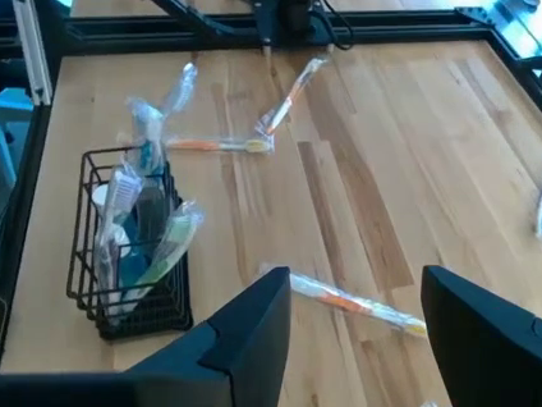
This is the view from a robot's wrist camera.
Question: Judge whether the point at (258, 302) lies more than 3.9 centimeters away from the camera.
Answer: yep

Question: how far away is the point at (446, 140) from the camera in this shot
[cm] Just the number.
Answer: 57.2

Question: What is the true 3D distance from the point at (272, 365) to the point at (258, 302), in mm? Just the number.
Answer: 13

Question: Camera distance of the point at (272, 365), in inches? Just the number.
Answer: 3.2

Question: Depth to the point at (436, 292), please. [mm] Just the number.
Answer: 90

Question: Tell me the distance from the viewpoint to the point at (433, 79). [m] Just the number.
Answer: 0.654

